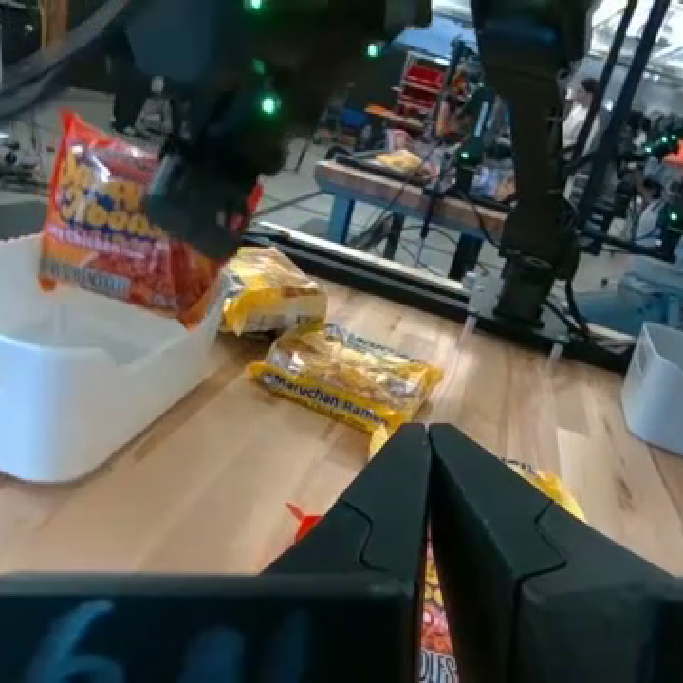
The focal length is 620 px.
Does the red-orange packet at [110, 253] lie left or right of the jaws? Left
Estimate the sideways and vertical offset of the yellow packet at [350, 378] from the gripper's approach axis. Left 3.3 cm and down 13.5 cm
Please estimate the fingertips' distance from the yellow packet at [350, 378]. 37.9 cm
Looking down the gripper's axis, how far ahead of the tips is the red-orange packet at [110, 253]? 28.7 cm
